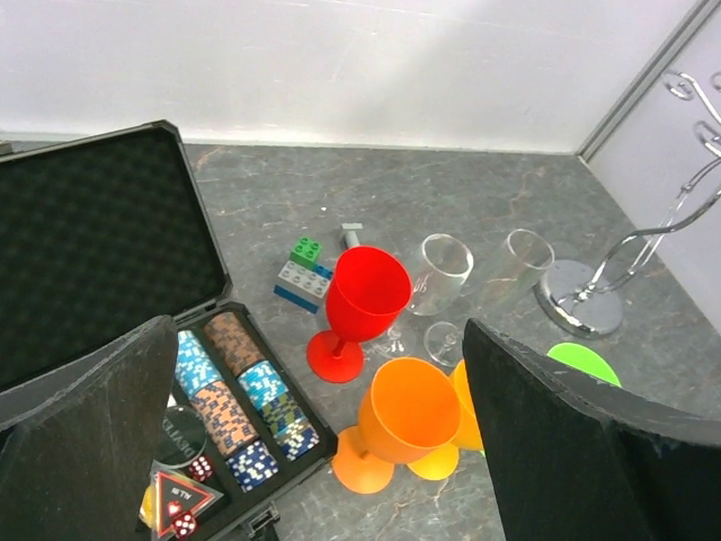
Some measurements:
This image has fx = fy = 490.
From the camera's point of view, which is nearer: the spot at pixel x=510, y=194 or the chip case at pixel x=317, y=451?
the chip case at pixel x=317, y=451
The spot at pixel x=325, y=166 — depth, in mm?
834 millimeters
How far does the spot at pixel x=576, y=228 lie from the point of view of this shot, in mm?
931 millimeters
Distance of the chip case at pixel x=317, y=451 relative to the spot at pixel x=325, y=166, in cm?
50.2 centimeters
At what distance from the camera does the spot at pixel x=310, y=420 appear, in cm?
50.0 centimeters
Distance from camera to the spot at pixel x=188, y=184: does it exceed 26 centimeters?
yes
